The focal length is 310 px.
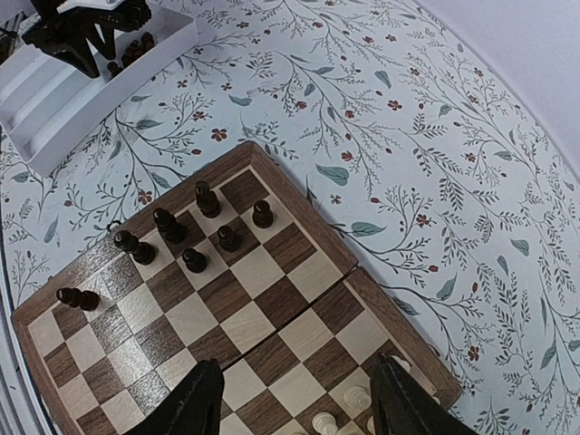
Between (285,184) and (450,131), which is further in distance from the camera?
(450,131)

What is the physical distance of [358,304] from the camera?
0.723 ft

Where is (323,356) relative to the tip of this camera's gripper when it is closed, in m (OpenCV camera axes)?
(0.021, 0.049, 0.112)

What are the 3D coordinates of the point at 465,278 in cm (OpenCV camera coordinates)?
(16.6, 6.0, 25.9)

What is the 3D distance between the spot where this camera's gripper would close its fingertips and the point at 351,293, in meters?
0.137

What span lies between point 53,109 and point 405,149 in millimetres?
425

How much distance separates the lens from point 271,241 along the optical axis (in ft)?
0.769

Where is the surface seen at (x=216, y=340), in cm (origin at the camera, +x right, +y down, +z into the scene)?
(-5.4, 8.9, 20.4)

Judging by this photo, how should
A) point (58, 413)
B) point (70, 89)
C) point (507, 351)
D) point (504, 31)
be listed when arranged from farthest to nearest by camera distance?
point (504, 31) → point (70, 89) → point (507, 351) → point (58, 413)

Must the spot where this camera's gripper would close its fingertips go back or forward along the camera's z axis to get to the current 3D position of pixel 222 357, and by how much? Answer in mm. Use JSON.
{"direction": "forward", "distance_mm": 107}

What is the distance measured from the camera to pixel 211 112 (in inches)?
12.13

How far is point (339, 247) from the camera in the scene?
0.772 ft

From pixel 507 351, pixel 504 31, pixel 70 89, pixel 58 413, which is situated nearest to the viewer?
pixel 58 413

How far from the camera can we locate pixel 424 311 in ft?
0.806

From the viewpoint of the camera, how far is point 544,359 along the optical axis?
0.750 feet

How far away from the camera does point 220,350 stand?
0.202 metres

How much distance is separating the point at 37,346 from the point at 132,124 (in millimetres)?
244

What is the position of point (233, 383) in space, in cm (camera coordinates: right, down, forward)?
(-4.1, 11.9, 19.3)

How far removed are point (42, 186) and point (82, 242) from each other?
98 millimetres

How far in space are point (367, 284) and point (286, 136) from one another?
0.164 m

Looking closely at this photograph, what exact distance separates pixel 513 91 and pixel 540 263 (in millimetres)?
281

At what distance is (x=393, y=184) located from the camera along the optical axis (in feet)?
0.951

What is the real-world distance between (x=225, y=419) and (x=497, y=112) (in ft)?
1.541

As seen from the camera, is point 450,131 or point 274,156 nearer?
point 274,156

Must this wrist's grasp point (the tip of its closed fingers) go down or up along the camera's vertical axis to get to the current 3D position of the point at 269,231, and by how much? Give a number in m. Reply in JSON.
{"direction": "up", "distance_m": 0.040}

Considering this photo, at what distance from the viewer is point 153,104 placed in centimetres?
31.0
